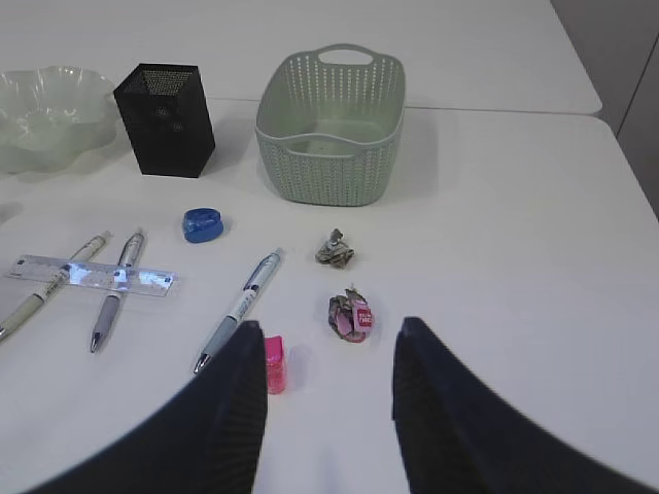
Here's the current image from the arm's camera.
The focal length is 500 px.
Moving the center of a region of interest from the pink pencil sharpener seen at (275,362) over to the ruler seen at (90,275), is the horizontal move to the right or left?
left

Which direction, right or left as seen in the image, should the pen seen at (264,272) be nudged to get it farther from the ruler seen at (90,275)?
right

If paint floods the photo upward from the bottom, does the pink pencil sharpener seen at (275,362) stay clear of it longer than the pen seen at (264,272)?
no

